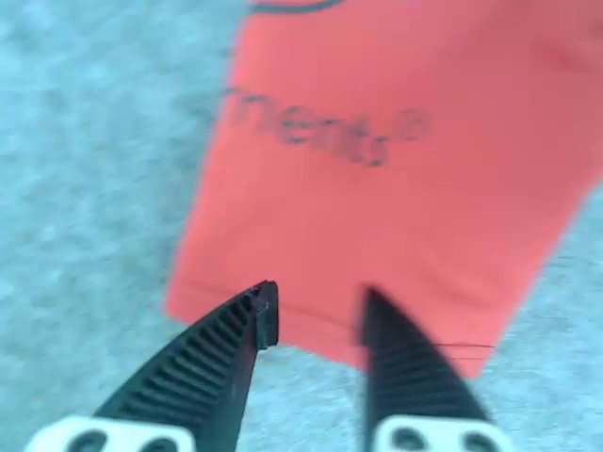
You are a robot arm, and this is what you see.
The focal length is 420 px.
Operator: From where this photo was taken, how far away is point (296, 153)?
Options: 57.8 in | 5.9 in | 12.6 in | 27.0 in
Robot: 5.9 in
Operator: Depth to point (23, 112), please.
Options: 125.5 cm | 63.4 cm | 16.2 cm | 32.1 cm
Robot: 16.2 cm
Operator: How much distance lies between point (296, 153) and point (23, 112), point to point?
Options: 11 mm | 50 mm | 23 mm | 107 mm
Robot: 107 mm
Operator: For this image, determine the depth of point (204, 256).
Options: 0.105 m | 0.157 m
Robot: 0.157 m
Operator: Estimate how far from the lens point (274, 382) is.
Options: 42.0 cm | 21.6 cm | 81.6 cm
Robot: 21.6 cm
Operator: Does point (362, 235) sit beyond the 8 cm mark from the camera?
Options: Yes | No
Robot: Yes
